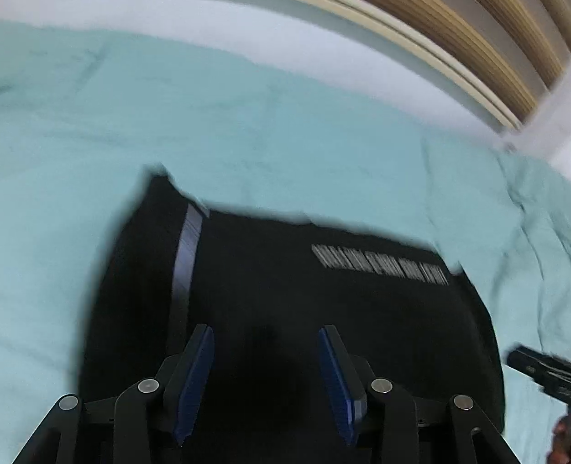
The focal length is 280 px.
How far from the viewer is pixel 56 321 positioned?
174 millimetres

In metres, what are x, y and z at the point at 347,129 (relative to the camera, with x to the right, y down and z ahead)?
(0.123, -0.204, 0.525)

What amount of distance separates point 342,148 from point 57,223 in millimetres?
463

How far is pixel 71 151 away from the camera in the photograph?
0.276 meters

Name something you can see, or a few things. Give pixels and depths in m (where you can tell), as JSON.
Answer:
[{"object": "wooden slatted headboard", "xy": [434, 14]}, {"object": "teal bed cover", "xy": [46, 173], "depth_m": 0.244}, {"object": "white wall", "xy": [227, 33], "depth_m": 0.490}, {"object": "black garment", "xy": [297, 293]}]

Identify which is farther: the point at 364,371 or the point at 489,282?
the point at 489,282

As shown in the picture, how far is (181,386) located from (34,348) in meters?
0.204

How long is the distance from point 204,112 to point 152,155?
0.135 m

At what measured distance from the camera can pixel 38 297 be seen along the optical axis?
0.175 meters

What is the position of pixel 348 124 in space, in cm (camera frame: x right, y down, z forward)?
(12.7, -21.6, 53.1)

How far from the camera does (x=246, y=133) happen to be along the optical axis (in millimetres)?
428

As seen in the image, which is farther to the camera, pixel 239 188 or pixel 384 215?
pixel 384 215

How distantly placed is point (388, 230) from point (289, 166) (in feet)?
0.618

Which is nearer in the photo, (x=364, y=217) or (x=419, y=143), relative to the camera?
(x=364, y=217)

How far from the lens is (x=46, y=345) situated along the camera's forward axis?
158 millimetres

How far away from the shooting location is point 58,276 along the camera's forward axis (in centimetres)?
19.5

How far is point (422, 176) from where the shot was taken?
0.550 meters

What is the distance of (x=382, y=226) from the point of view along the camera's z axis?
438 mm
